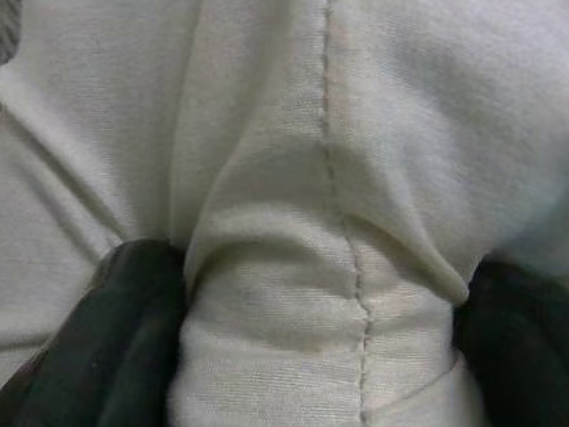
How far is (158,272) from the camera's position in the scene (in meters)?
0.081

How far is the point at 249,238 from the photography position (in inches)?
2.85

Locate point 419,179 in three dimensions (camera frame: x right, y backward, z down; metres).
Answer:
(0.018, -0.070, -0.004)

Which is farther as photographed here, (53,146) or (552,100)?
(53,146)

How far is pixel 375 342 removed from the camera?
0.233 ft

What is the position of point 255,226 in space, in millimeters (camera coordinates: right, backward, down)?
(-4, -72, 2)

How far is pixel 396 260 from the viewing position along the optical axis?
73 mm

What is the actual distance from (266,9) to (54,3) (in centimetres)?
5.1

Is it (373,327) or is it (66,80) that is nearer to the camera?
(373,327)

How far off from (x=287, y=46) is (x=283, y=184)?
1.7 cm

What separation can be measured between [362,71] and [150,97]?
4.4 centimetres

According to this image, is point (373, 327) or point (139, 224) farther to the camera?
point (139, 224)

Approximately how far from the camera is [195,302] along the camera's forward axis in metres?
0.081

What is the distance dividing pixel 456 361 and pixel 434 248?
0.78 inches

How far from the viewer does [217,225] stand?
0.247ft

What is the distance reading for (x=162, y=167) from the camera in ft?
0.308

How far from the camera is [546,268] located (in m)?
0.087

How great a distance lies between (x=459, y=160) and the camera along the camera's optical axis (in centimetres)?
7.1

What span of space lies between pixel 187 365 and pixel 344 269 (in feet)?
0.089

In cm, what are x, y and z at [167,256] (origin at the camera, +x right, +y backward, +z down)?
(-1.9, -8.5, 0.7)
